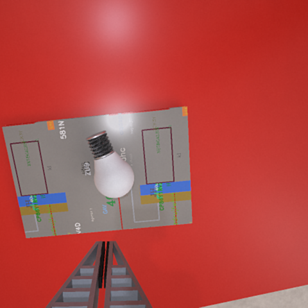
The book @ (68, 172), left of the hand or right of it?
=> left
Tell me how much farther the gripper must advance to line up with the bulb @ (110, 167).
=> 0.124m
What is the depth gap between the gripper fingertips and the book @ (68, 172), along the approach direction only?
=> 0.166m
